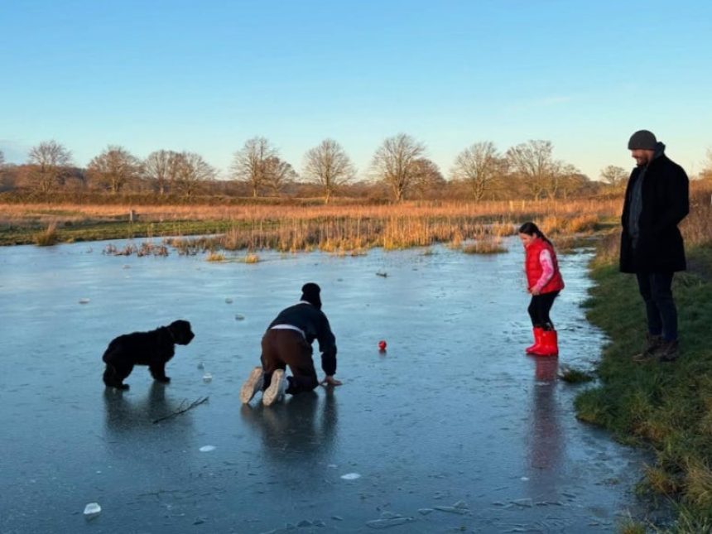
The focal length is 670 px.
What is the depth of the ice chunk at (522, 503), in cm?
370.7
